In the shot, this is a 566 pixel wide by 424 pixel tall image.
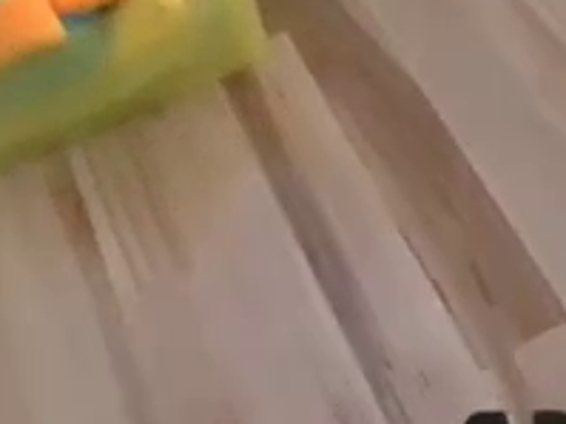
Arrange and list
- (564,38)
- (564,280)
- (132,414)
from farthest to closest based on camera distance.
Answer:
(564,38) → (132,414) → (564,280)

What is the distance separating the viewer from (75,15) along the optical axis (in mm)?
466

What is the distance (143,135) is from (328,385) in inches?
7.25

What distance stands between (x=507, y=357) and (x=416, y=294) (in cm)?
5.1

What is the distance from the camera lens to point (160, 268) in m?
0.45

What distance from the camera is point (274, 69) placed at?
502 mm

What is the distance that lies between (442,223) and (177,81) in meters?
0.17

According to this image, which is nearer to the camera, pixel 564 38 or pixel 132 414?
pixel 132 414

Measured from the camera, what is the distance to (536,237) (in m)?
0.40

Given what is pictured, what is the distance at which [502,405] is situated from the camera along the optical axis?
0.36 metres

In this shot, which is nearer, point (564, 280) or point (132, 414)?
point (564, 280)

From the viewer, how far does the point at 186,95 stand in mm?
510

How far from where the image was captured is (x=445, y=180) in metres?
0.43

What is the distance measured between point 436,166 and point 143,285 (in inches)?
5.87

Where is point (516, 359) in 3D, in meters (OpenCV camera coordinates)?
(0.096, 0.061, 0.367)

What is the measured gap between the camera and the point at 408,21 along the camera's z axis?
0.49 metres

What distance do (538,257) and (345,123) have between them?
126 mm

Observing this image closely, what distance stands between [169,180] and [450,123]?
0.14m

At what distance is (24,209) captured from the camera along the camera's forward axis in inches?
19.68

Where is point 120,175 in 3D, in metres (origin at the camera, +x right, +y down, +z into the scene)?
(-0.080, -0.018, 0.493)

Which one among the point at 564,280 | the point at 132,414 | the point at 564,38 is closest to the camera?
the point at 564,280

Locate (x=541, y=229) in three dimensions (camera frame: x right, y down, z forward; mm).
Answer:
(115, 7, 397)
